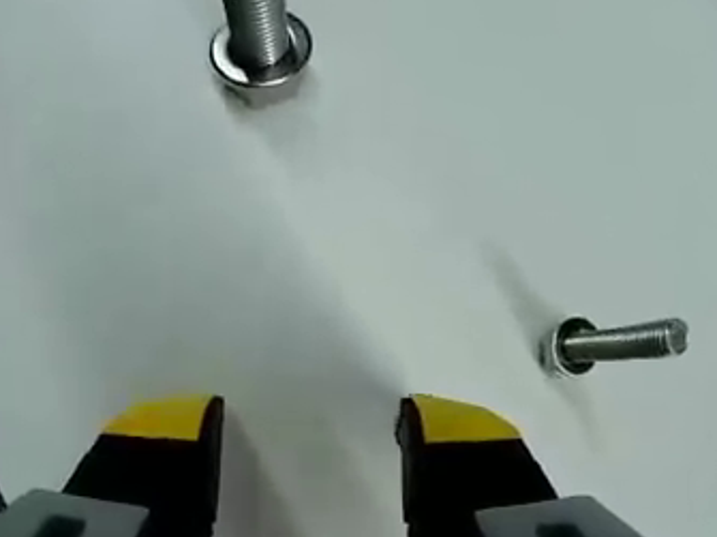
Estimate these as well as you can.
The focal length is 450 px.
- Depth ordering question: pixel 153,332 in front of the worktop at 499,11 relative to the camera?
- yes
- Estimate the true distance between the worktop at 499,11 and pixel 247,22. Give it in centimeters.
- 12 centimeters
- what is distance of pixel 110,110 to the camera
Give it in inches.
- 6 inches
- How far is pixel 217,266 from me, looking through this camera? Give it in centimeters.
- 14 centimeters
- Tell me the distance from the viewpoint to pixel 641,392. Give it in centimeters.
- 15 centimeters
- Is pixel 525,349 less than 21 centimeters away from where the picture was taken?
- yes
